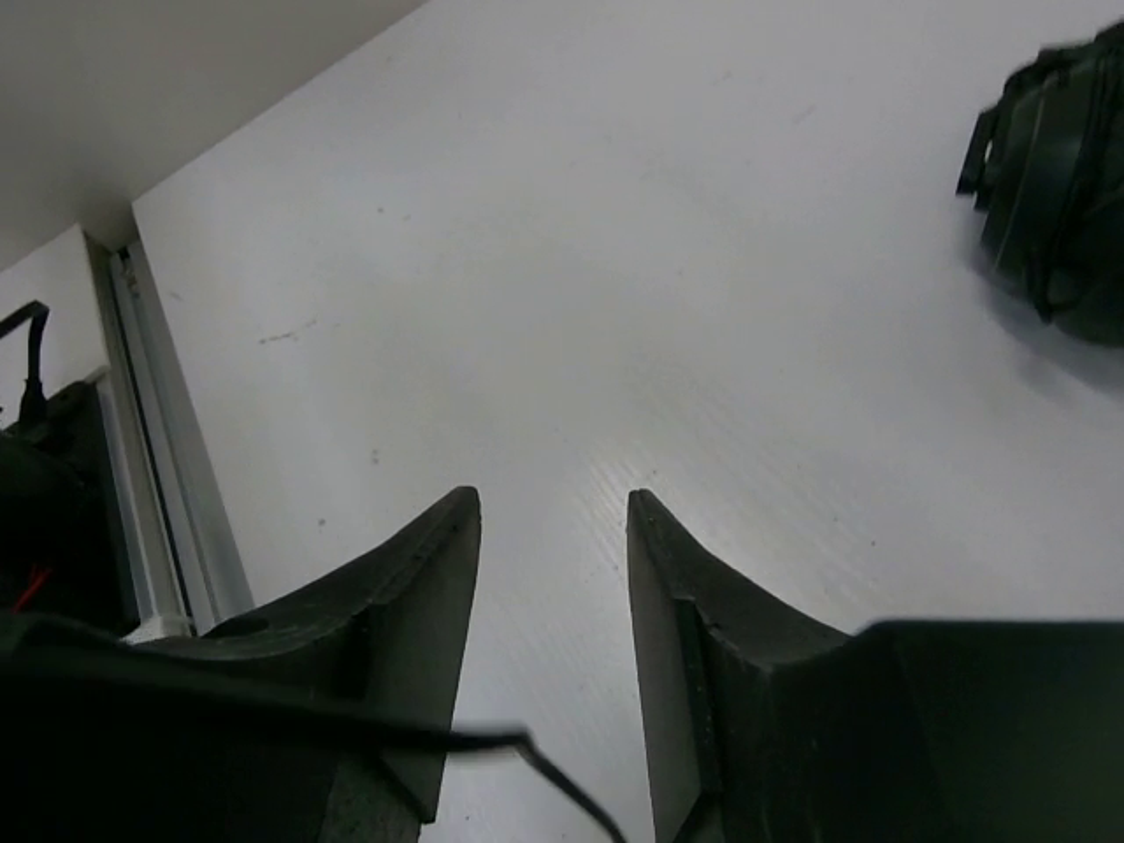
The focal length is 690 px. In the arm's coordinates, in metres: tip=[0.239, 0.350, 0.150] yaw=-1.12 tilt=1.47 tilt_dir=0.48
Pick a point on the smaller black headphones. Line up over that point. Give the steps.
Smaller black headphones: at (1044, 167)
Going straight down, the gripper lands at: (673, 658)
Gap right in the picture ≈ 0.153 m
Gap up in the picture ≈ 0.136 m
Picture right, in the arm's axes = (cos(yaw), sin(yaw)) = (cos(-1.12), sin(-1.12)) = (0.436, -0.900)
Picture up, in the arm's axes = (-sin(yaw), cos(yaw)) = (0.900, 0.436)
Move = gap right × picture right + gap up × picture up = 0.153 × (0.436, -0.900) + 0.136 × (0.900, 0.436) = (0.189, -0.078) m
Target = tip + move = (0.239, 0.350) + (0.189, -0.078) = (0.428, 0.272) m
Length of the move = √(0.189² + (-0.078)²) = 0.204 m
Lined up before the move (within 0.02 m)? 0.204 ≥ 0.02, so no
